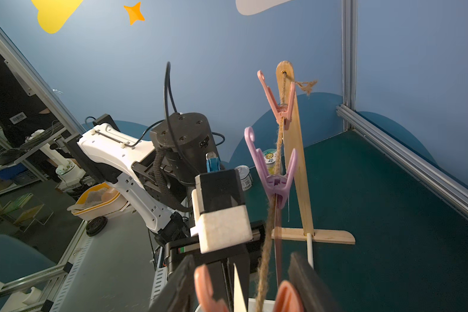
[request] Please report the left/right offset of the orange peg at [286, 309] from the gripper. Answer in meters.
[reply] right 0.019 m
